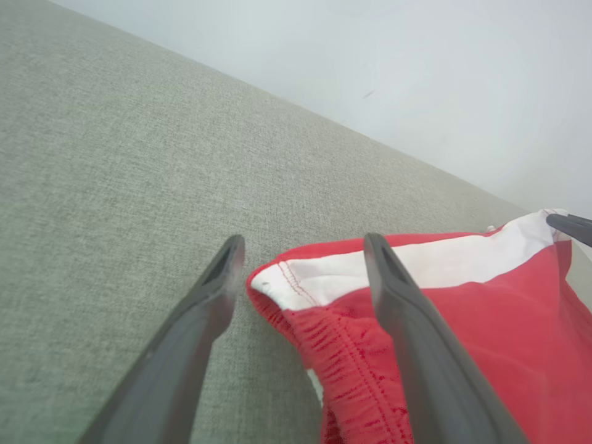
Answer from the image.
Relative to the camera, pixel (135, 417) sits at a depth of 0.053 m.
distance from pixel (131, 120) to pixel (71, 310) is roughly 0.122 m
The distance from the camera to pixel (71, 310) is 0.110 m.
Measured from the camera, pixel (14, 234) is 0.116 m away.
